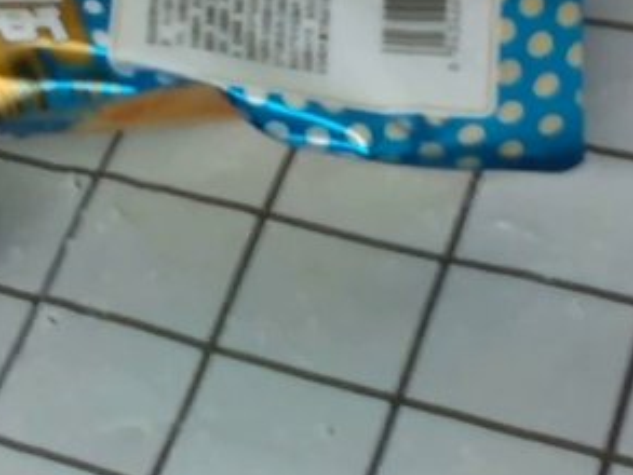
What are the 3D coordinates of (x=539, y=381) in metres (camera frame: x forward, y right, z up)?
(0.302, 0.050, -0.033)

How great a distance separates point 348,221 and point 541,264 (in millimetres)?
47

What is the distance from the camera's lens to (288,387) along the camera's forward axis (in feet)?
1.005

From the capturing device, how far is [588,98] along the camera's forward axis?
1.122 ft

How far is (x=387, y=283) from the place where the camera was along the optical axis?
31.9 cm

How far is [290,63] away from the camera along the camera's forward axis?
301 millimetres

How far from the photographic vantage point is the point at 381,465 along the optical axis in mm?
294

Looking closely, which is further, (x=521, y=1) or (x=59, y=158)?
(x=59, y=158)

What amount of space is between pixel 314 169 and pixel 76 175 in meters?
0.063

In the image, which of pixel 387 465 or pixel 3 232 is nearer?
pixel 387 465

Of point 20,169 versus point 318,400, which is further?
point 20,169

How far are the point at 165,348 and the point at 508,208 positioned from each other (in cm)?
9.0

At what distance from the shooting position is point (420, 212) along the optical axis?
0.328 meters

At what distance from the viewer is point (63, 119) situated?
306 millimetres

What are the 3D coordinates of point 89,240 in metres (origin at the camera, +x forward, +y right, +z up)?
(0.333, -0.058, -0.001)

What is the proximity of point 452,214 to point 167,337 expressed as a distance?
76 millimetres

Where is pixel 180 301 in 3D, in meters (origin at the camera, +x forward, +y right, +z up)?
(0.321, -0.033, -0.015)

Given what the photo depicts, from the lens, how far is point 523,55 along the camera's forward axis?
1.003 feet

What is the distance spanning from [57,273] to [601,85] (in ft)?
0.474

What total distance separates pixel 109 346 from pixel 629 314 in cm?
12.2

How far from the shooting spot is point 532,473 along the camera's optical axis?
0.290 meters
